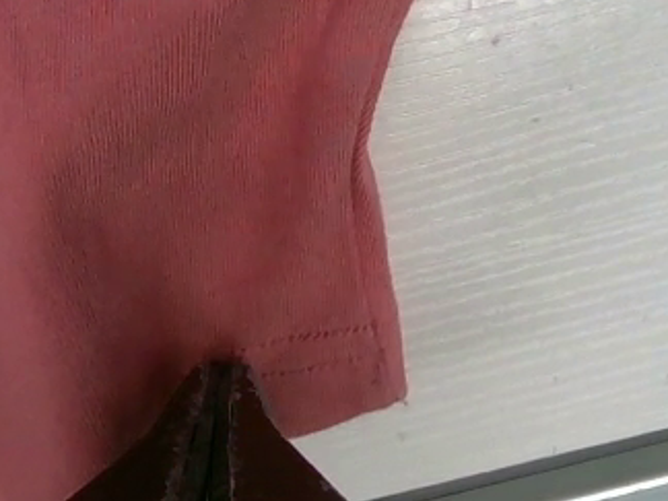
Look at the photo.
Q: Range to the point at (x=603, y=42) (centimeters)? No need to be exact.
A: I'd estimate 13 cm.
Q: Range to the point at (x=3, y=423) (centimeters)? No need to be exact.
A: I'd estimate 15 cm.
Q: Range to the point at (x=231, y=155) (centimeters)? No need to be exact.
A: I'd estimate 13 cm.
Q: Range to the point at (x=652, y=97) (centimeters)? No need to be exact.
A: I'd estimate 14 cm.
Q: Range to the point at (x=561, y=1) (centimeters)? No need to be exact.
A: I'd estimate 13 cm.
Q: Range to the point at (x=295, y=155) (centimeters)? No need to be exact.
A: I'd estimate 13 cm.
